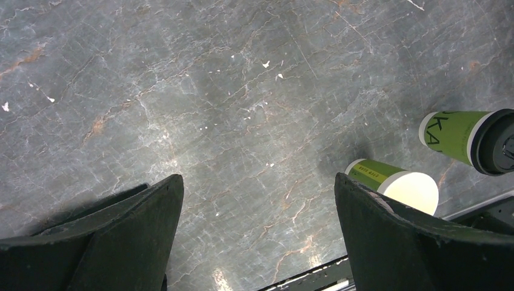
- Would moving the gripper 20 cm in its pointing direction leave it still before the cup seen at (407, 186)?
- No
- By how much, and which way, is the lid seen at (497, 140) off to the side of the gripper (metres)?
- 0.29 m to the right
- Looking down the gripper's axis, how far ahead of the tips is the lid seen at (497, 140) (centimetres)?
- 13 cm
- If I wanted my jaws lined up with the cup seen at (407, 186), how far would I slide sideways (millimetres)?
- 182 mm to the right
